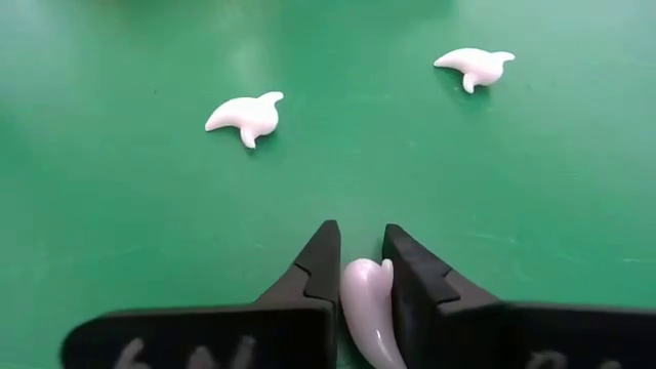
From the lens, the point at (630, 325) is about 1.4 inches away.
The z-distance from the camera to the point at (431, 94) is 5.0 inches.
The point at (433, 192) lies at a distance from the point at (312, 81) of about 2.5 inches.
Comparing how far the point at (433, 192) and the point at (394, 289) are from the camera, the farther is the point at (433, 192).
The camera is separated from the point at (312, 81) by 5.1 inches.
